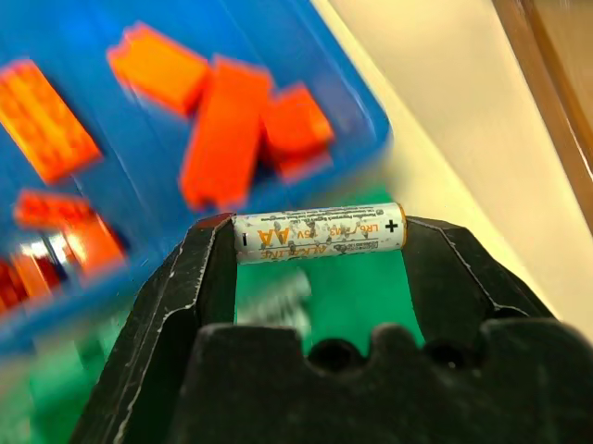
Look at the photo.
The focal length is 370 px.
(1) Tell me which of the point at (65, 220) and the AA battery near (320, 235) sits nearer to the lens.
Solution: The AA battery near (320, 235).
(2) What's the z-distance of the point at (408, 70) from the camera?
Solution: 0.227 metres.
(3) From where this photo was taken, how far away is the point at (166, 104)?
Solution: 0.196 metres.
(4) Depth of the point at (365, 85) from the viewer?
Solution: 0.180 metres.
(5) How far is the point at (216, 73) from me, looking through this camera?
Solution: 0.188 metres.
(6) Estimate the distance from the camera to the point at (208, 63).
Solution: 0.203 metres.
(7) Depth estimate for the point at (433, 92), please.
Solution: 0.226 metres.
